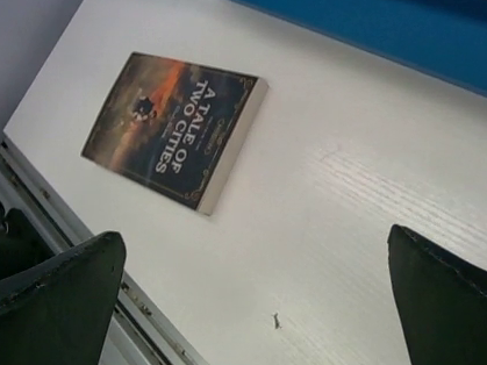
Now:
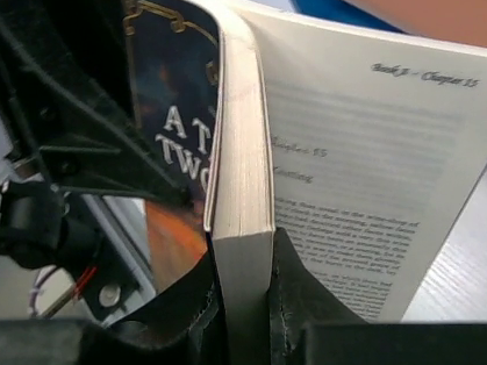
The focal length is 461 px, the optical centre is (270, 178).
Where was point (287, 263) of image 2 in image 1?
on the gripper
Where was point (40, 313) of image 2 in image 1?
out of view
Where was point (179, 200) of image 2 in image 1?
moved
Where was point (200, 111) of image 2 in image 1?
moved
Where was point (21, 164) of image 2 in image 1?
moved
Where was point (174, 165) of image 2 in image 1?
moved
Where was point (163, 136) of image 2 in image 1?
moved
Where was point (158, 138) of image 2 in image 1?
moved
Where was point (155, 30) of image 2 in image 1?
moved
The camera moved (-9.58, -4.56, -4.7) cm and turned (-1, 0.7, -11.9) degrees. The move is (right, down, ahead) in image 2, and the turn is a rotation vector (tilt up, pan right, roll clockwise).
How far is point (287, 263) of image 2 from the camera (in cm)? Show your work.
Same point in image 1: it moves with the camera, so can't triangulate
Depth by eye ~ 10.7 cm
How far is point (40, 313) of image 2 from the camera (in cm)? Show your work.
Same point in image 1: out of view, so can't triangulate
Depth by eye ~ 61.5 cm
